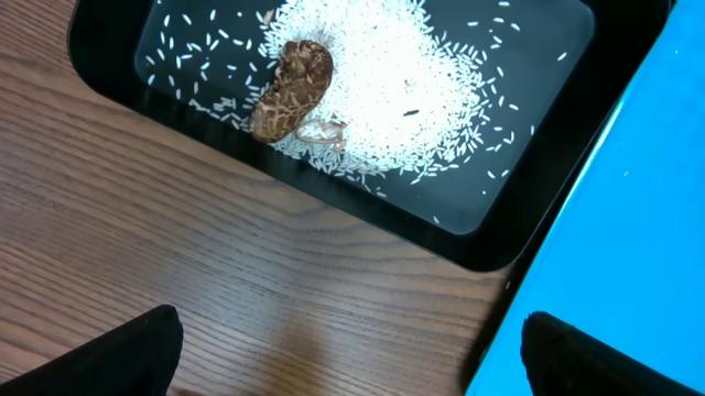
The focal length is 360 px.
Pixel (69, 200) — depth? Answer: About 23.6 centimeters from the camera.
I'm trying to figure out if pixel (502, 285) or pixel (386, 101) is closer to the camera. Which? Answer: pixel (386, 101)
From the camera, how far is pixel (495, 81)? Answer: About 22.7 centimeters.
